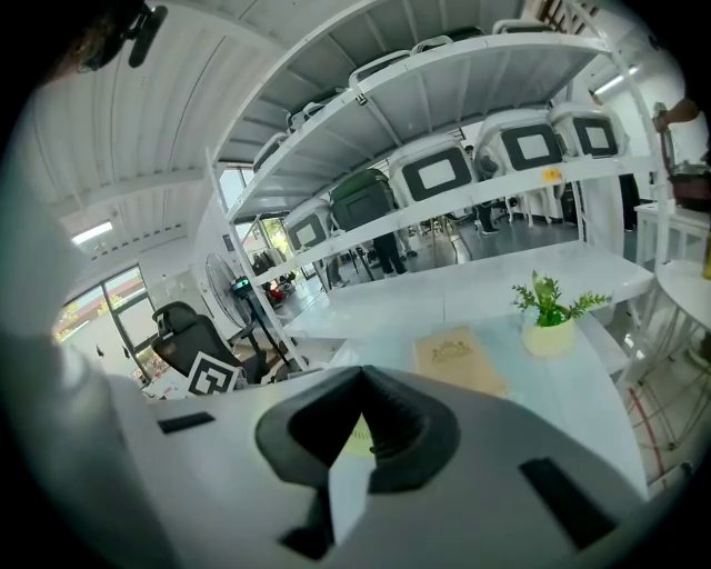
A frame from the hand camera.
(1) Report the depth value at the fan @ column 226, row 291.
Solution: Roughly 1295 millimetres
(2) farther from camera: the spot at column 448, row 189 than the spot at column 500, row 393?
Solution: Yes
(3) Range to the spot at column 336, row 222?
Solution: Roughly 771 millimetres
